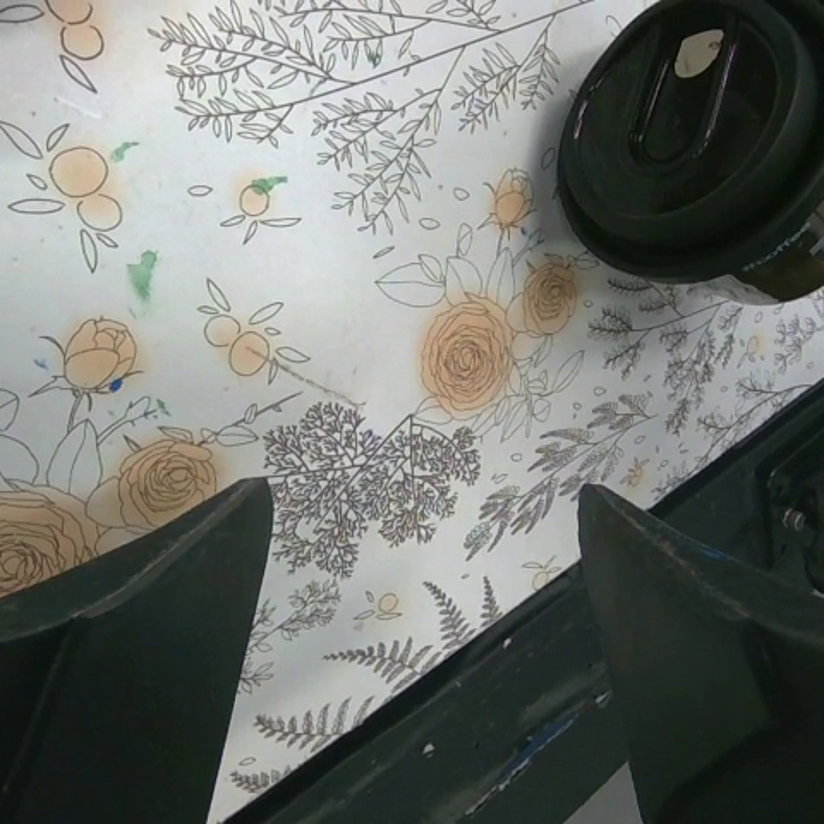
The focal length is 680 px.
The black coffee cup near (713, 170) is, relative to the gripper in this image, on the right.
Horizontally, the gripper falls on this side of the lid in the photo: left
